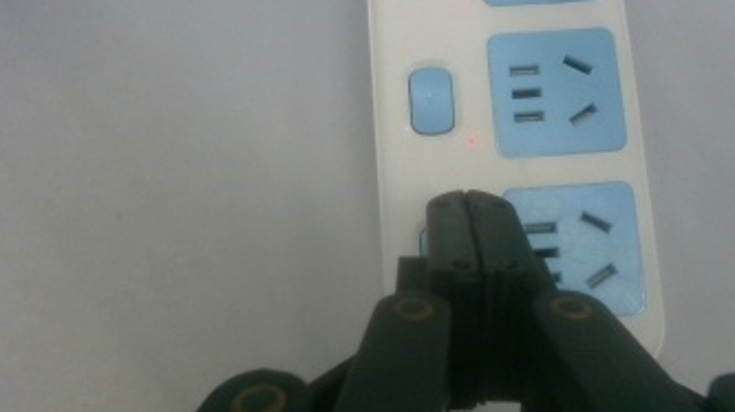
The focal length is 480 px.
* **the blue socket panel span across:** 34 millimeters
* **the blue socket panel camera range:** 129 millimeters
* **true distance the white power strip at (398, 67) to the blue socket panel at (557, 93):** 44 millimeters
